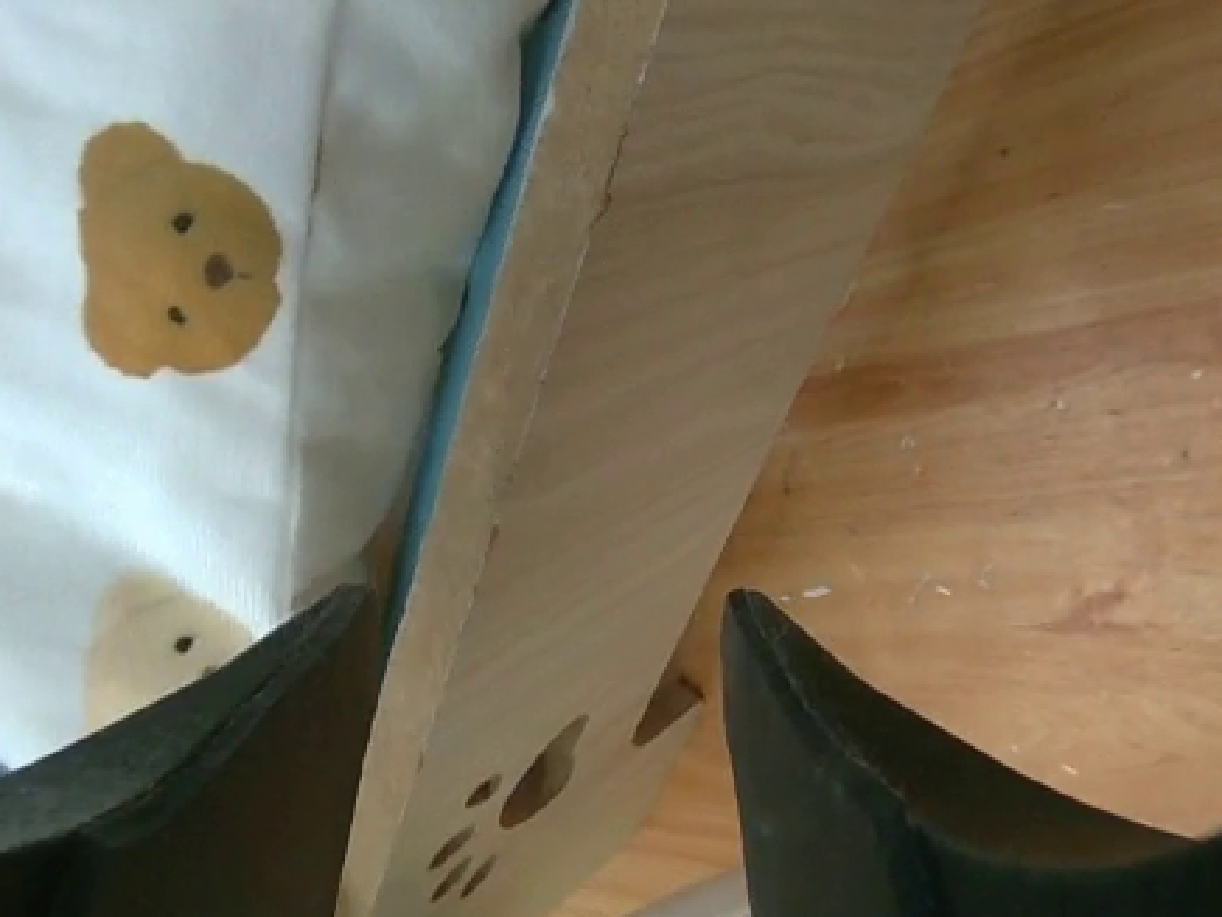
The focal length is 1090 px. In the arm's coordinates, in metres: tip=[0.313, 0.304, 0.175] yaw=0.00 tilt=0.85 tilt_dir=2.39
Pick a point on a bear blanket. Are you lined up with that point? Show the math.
Bear blanket: at (113, 119)
Where the gripper would land, going straight down: (982, 396)
Offset right in the picture ≈ -0.079 m
Offset up in the picture ≈ 0.065 m
Picture right, in the arm's axes = (cos(yaw), sin(yaw)) = (cos(0.00), sin(0.00)) = (1.000, 0.000)
Picture up, in the arm's axes = (-sin(yaw), cos(yaw)) = (0.000, 1.000)
Move = offset right × picture right + offset up × picture up = -0.079 × (1.000, 0.000) + 0.065 × (0.000, 1.000) = (-0.079, 0.065) m
New position = tip + move = (0.313, 0.304) + (-0.079, 0.065) = (0.234, 0.369) m
Distance to move = √((-0.079)² + 0.065²) = 0.102 m
Lined up (within 0.02 m)? 0.102 ≥ 0.02, so no
